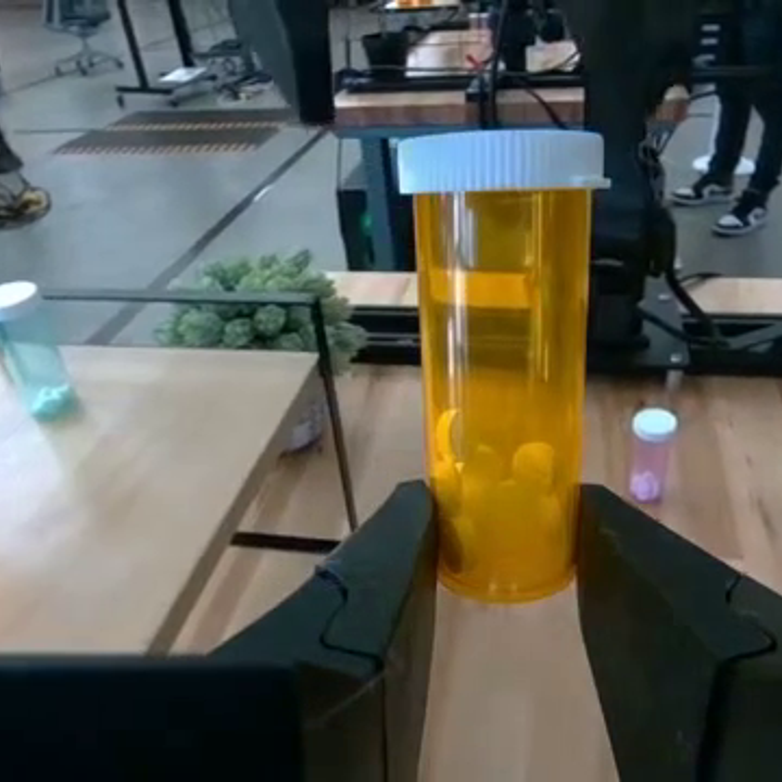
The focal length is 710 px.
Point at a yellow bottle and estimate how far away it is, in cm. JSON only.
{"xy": [502, 183], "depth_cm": 8.4}
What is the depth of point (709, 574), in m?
0.075
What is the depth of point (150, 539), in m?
0.265
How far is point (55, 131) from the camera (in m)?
5.002
